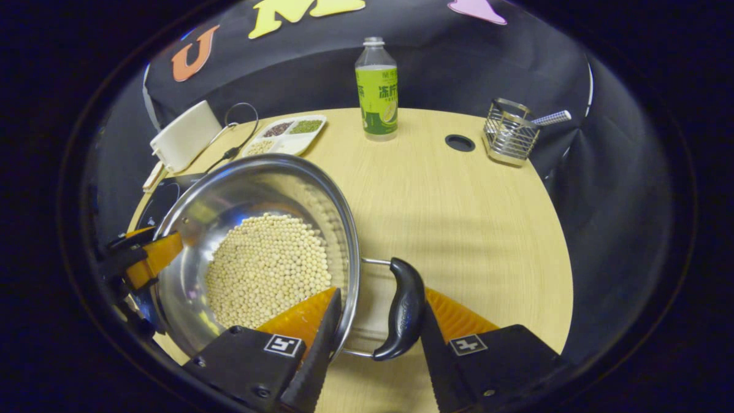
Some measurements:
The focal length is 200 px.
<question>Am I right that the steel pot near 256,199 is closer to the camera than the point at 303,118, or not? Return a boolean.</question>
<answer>True</answer>
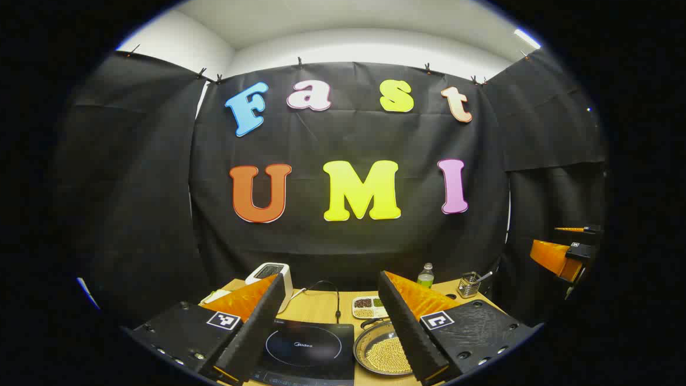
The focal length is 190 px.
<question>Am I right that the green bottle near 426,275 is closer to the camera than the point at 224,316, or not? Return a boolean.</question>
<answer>False</answer>
